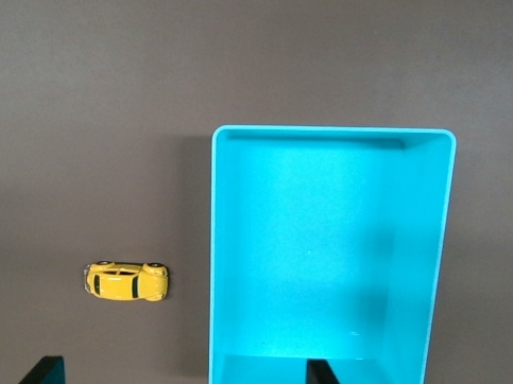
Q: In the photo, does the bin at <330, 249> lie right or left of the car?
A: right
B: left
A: A
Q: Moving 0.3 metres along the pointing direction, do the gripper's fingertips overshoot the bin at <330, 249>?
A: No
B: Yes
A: A
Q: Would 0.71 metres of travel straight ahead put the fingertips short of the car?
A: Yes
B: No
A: B
